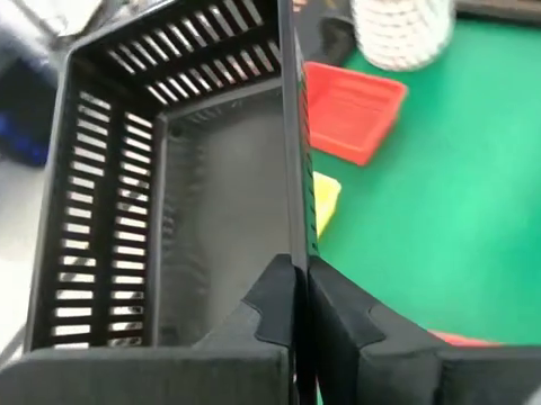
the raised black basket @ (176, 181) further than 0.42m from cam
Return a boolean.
false
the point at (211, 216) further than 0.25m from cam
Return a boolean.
false
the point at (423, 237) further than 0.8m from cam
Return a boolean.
false
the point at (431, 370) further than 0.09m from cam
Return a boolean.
false
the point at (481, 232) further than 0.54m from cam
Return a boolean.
false
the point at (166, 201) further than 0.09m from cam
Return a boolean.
true
